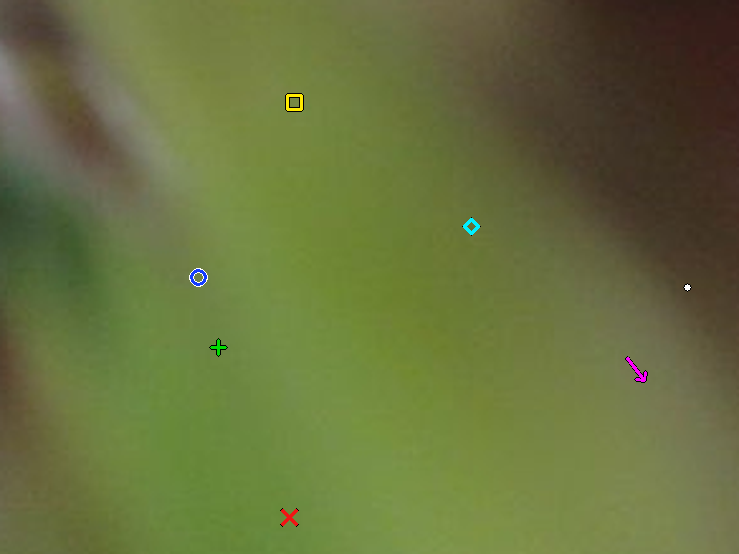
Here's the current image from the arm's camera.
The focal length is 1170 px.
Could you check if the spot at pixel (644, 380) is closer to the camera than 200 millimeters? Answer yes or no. Yes.
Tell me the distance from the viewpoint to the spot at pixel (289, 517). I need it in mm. 89 millimeters.
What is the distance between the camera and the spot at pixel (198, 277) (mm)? 101 millimeters.
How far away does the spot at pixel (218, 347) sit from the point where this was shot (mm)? 98 millimeters.
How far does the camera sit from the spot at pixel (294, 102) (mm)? 105 millimeters.
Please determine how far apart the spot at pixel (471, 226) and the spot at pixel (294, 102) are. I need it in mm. 21 millimeters.
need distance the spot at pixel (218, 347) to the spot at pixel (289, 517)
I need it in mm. 16 millimeters.
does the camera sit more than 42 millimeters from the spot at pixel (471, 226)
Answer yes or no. Yes.
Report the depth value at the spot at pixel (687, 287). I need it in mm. 92 millimeters.
